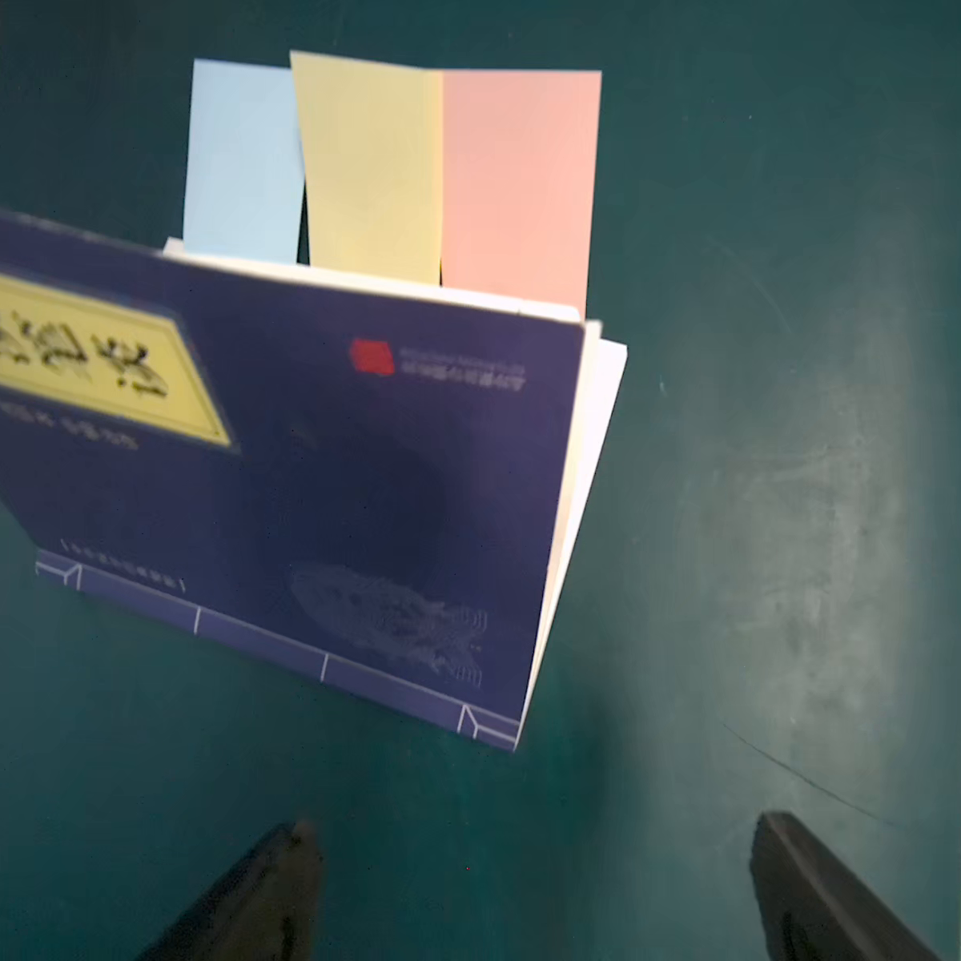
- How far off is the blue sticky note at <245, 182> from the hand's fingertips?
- 231 mm.
